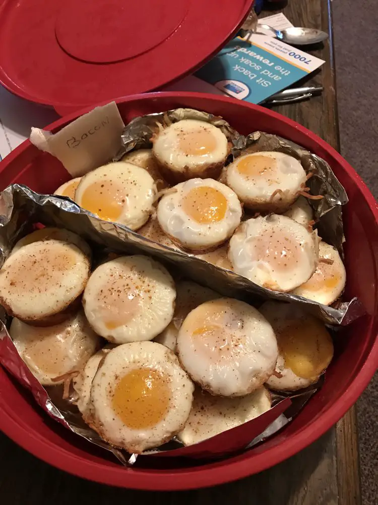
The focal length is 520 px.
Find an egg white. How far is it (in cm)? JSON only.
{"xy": [110, 382], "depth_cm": 37.6}
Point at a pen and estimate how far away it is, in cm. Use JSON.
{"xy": [293, 95], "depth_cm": 57.3}
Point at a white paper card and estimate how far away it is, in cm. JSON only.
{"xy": [84, 140], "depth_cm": 47.6}
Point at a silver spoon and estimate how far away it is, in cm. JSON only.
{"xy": [297, 35], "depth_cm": 61.2}
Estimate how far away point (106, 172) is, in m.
0.456
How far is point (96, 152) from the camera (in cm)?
49.4
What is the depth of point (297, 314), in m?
0.418
